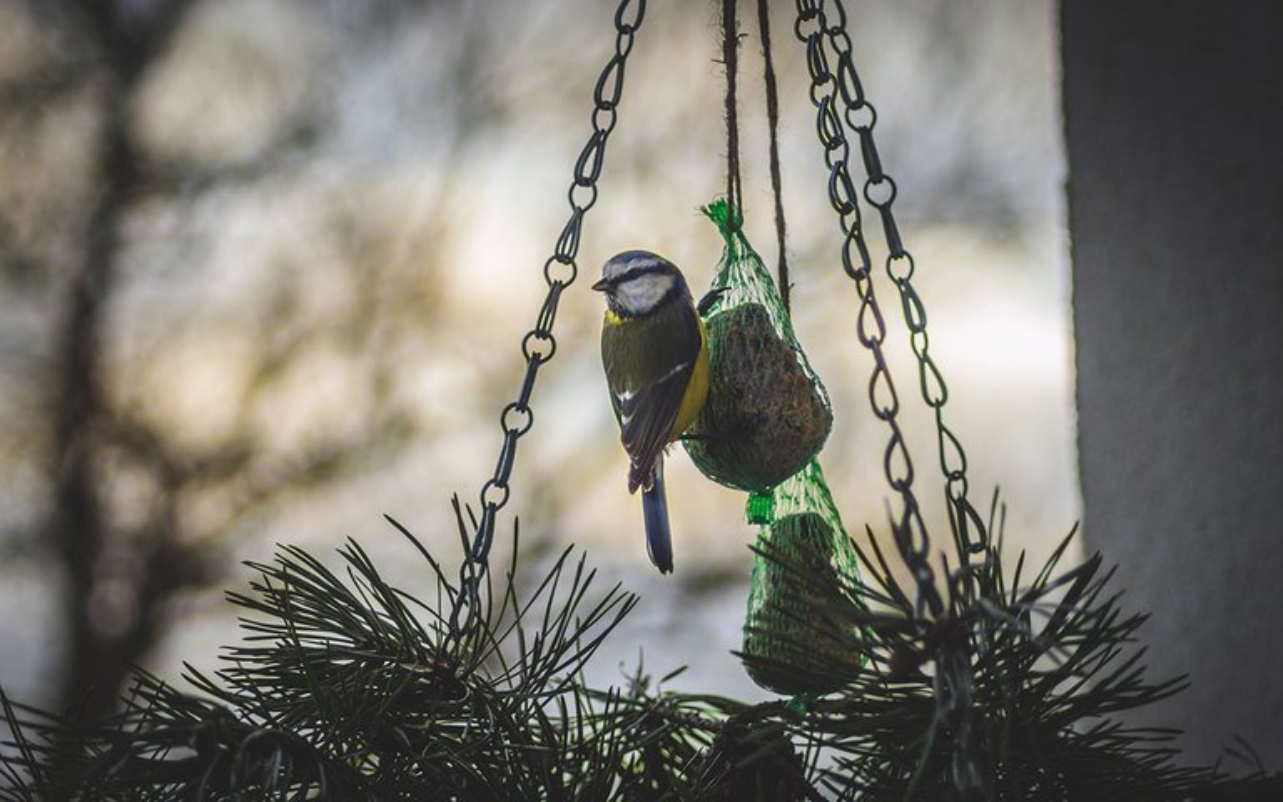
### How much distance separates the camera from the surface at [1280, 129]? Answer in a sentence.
Looking through the camera, the surface at [1280, 129] is about 52.5 centimeters away.

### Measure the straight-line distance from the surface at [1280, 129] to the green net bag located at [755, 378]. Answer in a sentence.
From the surface at [1280, 129] to the green net bag located at [755, 378] it is 20.4 centimeters.

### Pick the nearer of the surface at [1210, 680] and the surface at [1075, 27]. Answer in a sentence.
Between the surface at [1075, 27] and the surface at [1210, 680], the nearer to the camera turns out to be the surface at [1210, 680].

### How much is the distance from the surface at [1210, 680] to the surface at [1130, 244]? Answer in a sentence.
The straight-line distance between the surface at [1210, 680] and the surface at [1130, 244] is 17.2 centimeters.

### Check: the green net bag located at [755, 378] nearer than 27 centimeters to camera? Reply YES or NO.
NO

